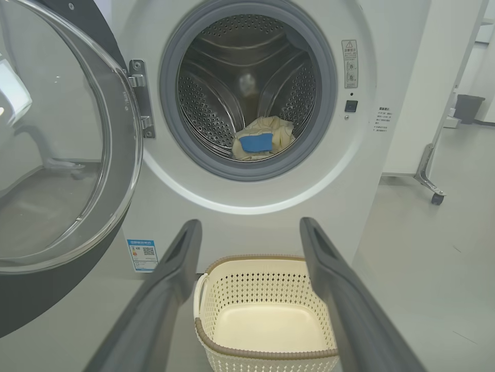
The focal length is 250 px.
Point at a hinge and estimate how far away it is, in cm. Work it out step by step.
Location: (136, 76)
Edges: (134, 60), (146, 138)
Apparent span = √((146 − 134)² + (138 − 60)²) = 79 px
True span ≈ 13.6 cm
Distance from the camera = focal length × true span / apparent span = 250 × 13.6 / 79 = 43.0 cm
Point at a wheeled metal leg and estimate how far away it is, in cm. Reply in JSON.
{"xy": [421, 173], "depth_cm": 121.3}
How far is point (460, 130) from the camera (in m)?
2.570
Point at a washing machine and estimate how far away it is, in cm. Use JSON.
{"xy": [86, 111], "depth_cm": 31.8}
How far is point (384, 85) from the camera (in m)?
0.436
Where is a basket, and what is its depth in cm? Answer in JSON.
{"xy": [260, 313], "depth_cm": 58.8}
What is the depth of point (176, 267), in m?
0.083
